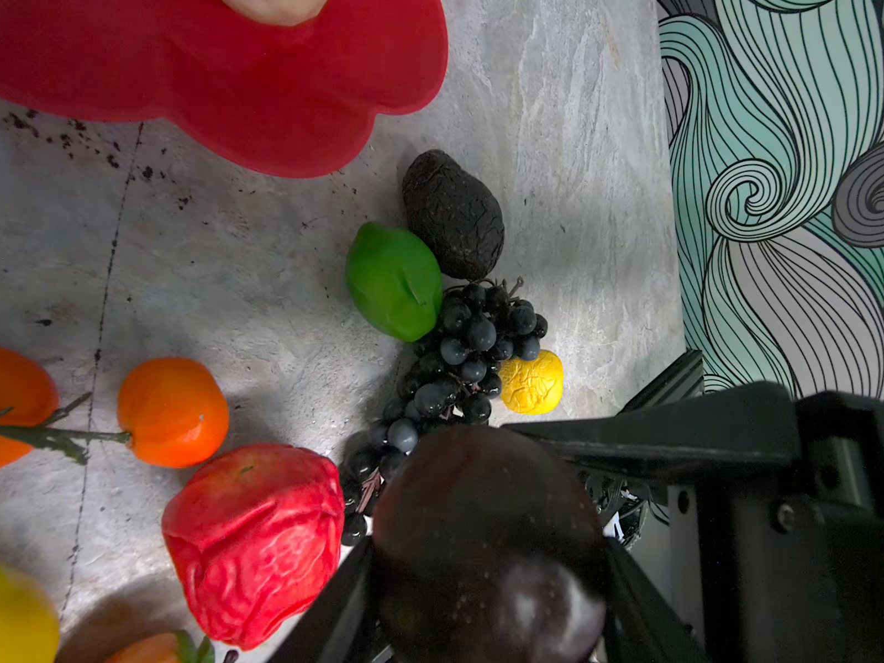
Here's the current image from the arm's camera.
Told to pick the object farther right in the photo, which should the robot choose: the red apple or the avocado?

the avocado

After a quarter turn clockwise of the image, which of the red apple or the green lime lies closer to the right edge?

the green lime

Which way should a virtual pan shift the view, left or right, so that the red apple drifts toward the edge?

right

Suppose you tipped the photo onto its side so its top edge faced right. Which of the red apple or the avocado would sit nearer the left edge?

the red apple

